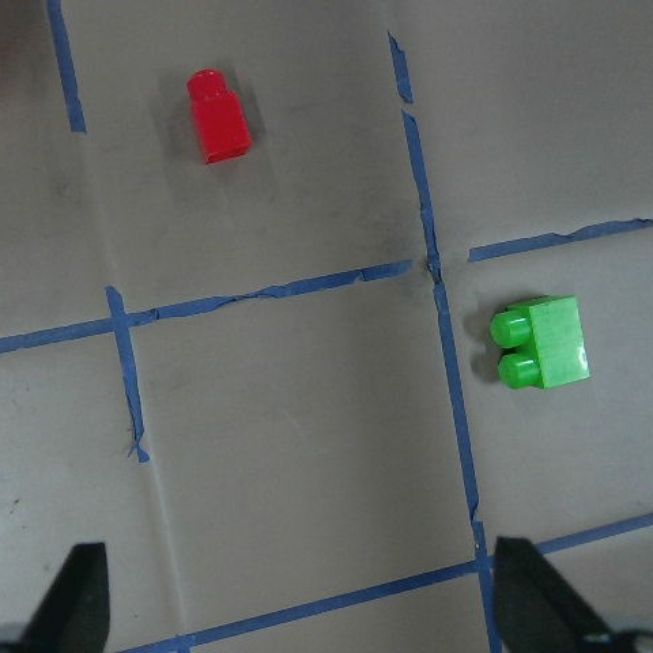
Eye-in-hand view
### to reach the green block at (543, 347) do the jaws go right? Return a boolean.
True

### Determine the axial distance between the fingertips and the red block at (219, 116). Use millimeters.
281

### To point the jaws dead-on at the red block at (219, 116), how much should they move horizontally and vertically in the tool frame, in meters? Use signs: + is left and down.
0.033, -0.168

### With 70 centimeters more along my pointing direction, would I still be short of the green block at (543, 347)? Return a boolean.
False

